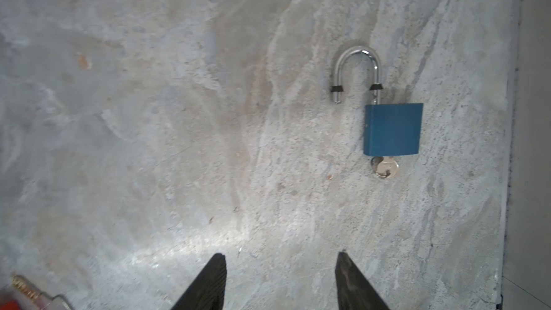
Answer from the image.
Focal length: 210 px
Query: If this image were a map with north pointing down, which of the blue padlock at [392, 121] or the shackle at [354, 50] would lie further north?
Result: the blue padlock
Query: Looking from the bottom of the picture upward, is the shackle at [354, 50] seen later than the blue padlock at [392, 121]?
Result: yes
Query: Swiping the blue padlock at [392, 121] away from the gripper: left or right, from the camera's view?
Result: right
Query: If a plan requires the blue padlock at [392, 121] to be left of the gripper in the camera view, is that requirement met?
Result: no
